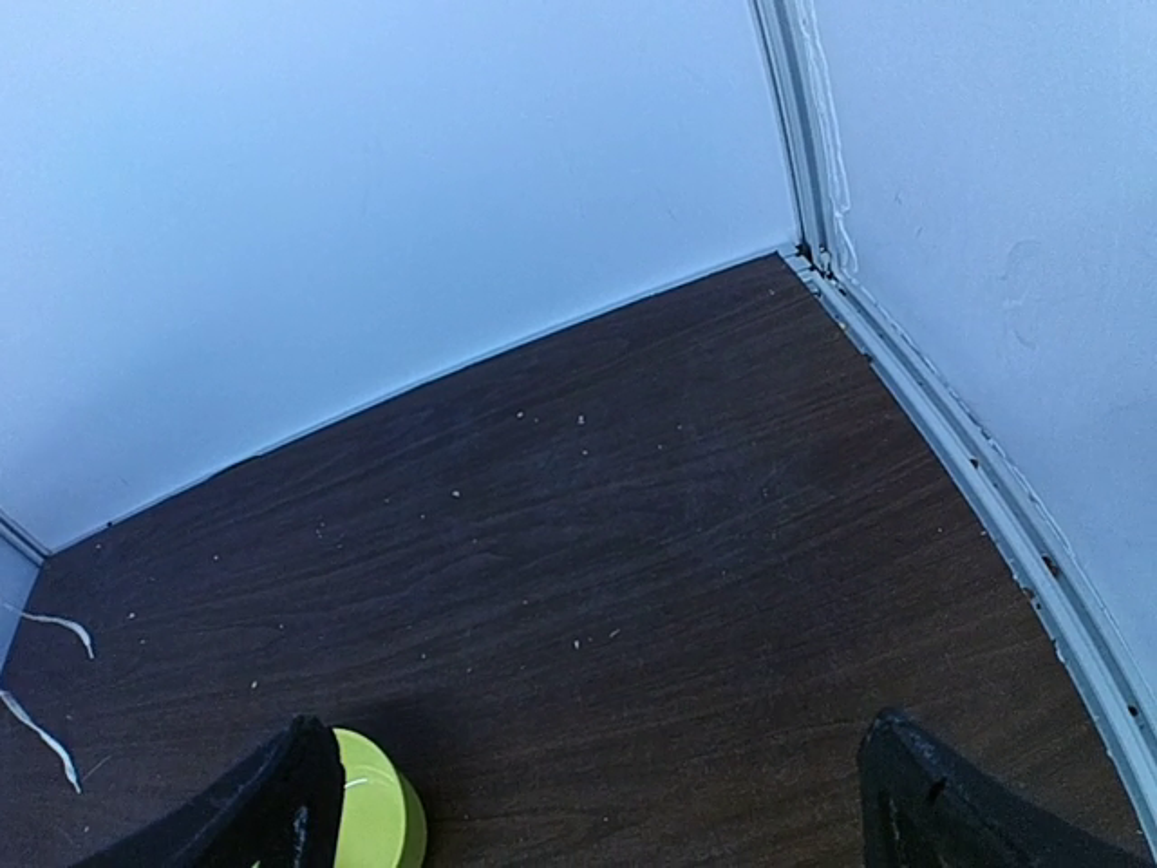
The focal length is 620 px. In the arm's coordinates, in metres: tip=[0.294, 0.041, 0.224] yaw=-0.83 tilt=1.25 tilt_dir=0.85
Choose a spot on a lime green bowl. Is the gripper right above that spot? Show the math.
Lime green bowl: at (375, 811)
Where the gripper would land: (747, 863)
Error right in the picture ≈ -0.203 m
Error up in the picture ≈ 0.033 m
Picture right, in the arm's axes = (cos(yaw), sin(yaw)) = (cos(-0.83), sin(-0.83)) = (0.675, -0.738)
Picture up, in the arm's axes = (-sin(yaw), cos(yaw)) = (0.738, 0.675)
Move = error right · picture right + error up · picture up = -0.203 · (0.675, -0.738) + 0.033 · (0.738, 0.675) = (-0.113, 0.172) m
Target = tip + move = (0.294, 0.041) + (-0.113, 0.172) = (0.181, 0.213) m
Distance to move = √((-0.113)² + 0.172²) = 0.206 m
Lined up (within 0.02 m)? 0.206 ≥ 0.02, so no
